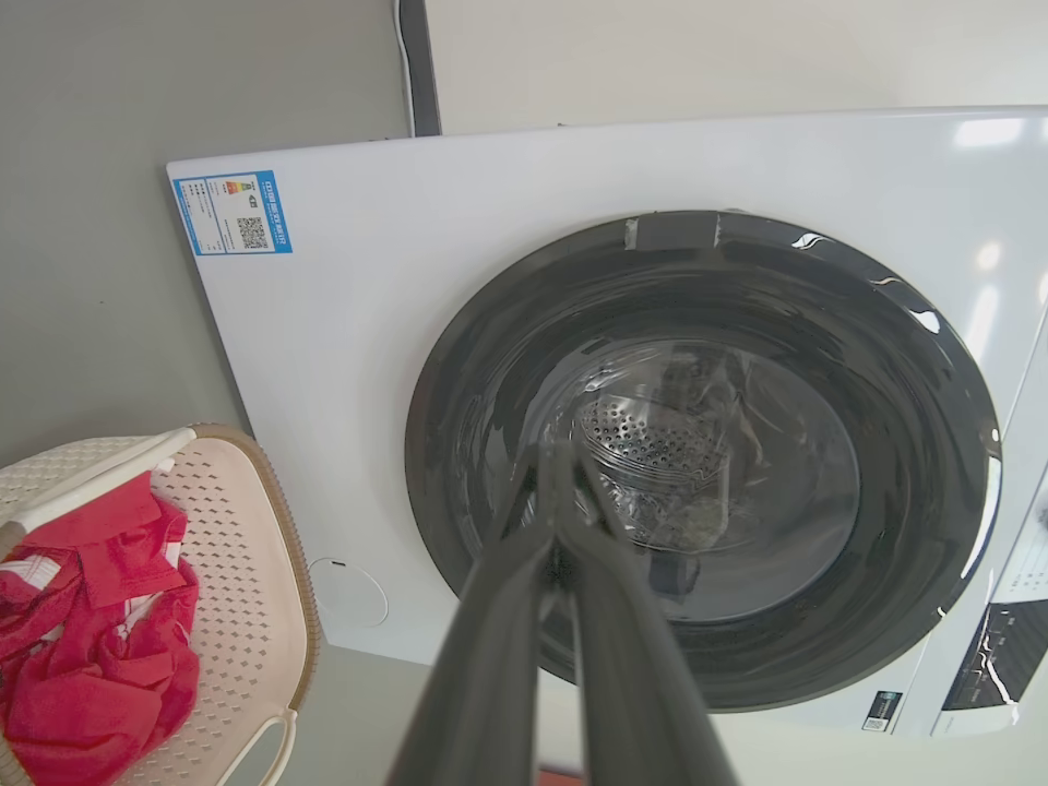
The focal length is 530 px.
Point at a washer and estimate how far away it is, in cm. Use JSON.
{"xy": [852, 318], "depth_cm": 39.9}
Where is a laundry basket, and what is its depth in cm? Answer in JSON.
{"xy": [254, 533], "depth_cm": 48.3}
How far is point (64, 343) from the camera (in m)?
0.419
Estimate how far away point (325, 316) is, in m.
0.509
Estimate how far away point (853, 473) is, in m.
0.459
